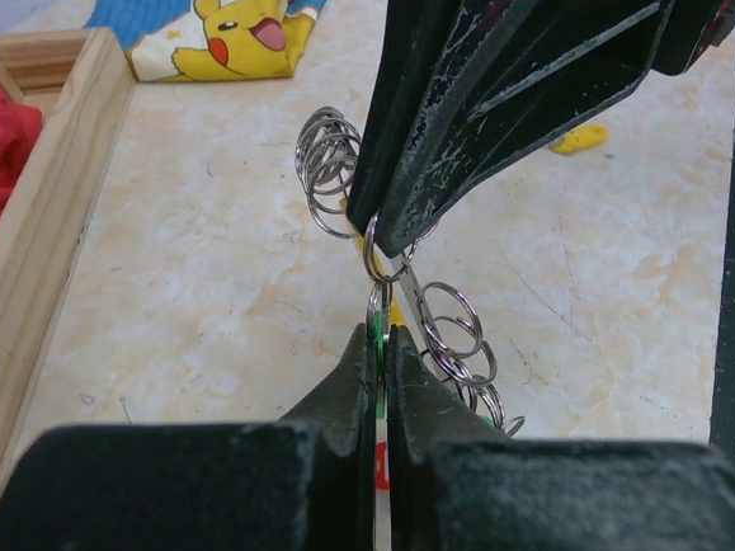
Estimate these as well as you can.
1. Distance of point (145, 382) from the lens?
28.0 centimetres.
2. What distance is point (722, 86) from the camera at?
41.6 centimetres.
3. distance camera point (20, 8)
54.6 centimetres.
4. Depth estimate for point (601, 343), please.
27.9 centimetres.
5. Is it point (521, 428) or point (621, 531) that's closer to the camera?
Point (621, 531).
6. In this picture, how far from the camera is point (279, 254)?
33.0 centimetres.
